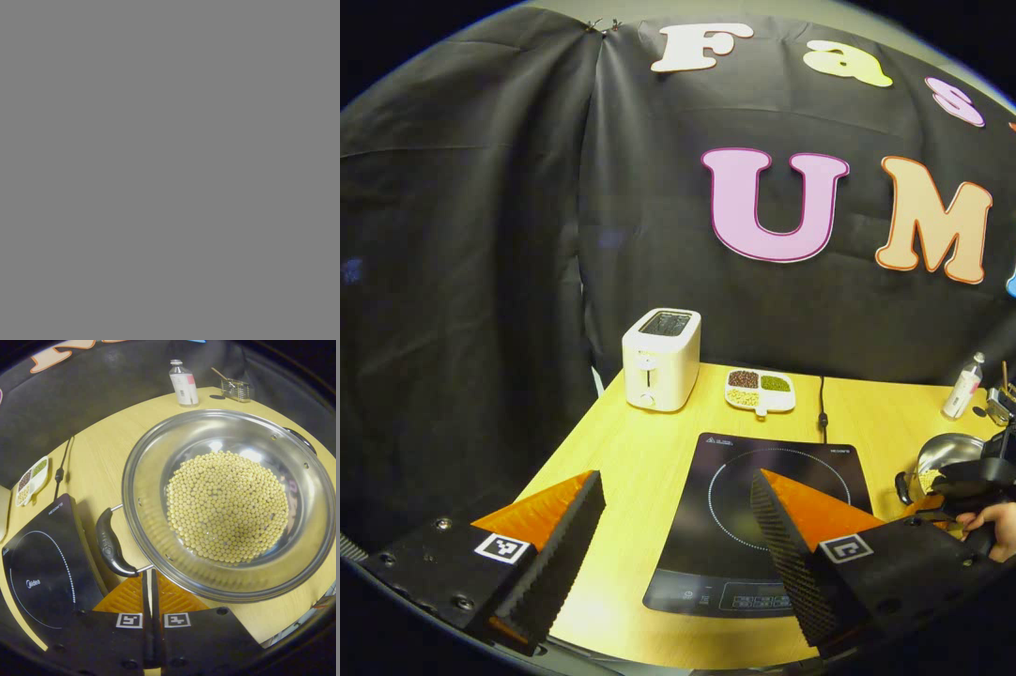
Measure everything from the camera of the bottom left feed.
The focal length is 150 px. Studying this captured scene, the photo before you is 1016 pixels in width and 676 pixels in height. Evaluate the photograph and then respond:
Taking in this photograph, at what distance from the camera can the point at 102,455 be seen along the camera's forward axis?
29.4cm

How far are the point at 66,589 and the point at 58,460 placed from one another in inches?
15.44

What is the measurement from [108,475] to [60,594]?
251 mm

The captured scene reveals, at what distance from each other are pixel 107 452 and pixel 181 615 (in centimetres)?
34.8

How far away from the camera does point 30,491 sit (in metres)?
0.271

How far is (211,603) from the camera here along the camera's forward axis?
0.157 metres

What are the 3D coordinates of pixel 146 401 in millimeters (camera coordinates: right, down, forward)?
(-58, -436, 399)

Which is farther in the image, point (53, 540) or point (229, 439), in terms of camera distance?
point (229, 439)

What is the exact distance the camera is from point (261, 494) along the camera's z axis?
195 millimetres

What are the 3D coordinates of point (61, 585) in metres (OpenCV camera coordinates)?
(-0.142, 0.124, 0.140)

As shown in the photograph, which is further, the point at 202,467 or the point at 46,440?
the point at 46,440

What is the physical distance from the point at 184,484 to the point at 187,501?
0.030m

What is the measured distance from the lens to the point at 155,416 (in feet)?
1.093

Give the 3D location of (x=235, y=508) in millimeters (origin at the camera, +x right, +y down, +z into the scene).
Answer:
(96, 0, 196)

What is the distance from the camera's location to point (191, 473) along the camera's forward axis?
0.220 metres

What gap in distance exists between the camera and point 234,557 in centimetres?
17.0

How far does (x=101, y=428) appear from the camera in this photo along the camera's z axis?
0.358m

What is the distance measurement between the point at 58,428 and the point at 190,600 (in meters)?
0.563

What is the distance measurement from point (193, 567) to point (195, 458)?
178mm

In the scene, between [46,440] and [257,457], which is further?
[46,440]

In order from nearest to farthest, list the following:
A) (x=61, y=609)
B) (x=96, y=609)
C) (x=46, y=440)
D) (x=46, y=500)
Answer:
(x=96, y=609) < (x=61, y=609) < (x=46, y=500) < (x=46, y=440)

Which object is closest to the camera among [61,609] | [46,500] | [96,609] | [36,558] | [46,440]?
[96,609]

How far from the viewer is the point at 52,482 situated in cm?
29.1
